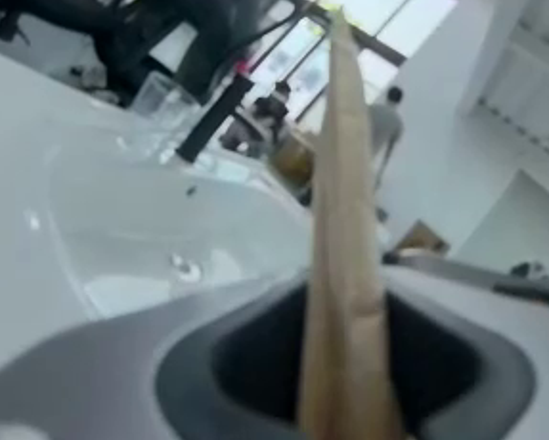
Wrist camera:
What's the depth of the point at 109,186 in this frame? 0.303 meters, roughly.
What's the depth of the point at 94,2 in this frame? 0.707 meters, roughly.
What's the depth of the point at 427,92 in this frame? 3.391 meters, roughly.
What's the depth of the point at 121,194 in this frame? 0.319 meters, roughly.
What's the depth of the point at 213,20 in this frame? 0.833 meters, roughly.
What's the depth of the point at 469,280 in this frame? 0.127 meters, roughly.
